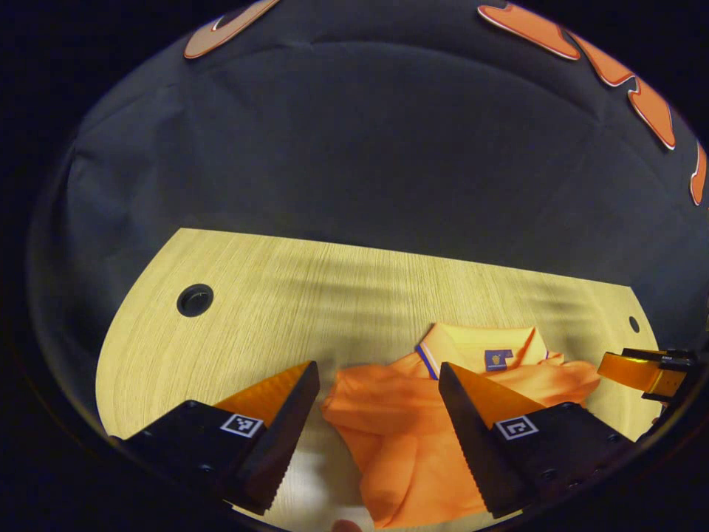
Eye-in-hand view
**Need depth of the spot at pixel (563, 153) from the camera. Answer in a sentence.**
The camera sees the spot at pixel (563, 153) at a depth of 0.152 m.

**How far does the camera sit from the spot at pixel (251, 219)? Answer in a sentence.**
From the viewpoint of this photo, the spot at pixel (251, 219) is 0.335 m away.

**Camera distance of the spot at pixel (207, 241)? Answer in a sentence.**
By my estimate, the spot at pixel (207, 241) is 0.347 m from the camera.

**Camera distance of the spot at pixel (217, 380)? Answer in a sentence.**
The camera is separated from the spot at pixel (217, 380) by 0.186 m.

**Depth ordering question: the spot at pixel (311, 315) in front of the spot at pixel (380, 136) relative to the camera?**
No

